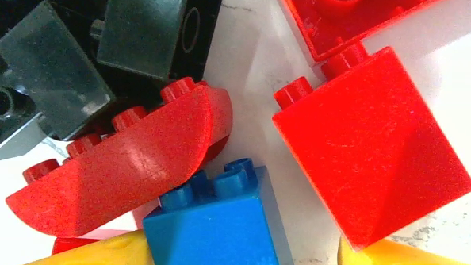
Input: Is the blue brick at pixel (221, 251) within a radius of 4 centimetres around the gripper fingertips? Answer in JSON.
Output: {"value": true}
